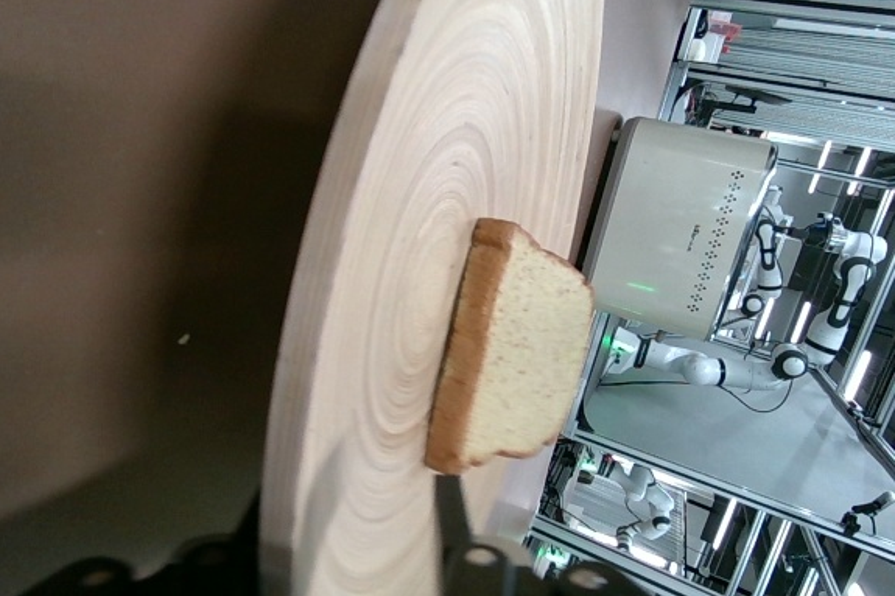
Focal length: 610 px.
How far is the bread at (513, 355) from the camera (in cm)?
26.0
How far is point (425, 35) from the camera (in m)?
0.16
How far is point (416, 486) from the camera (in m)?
0.23
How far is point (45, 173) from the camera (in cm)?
10.3
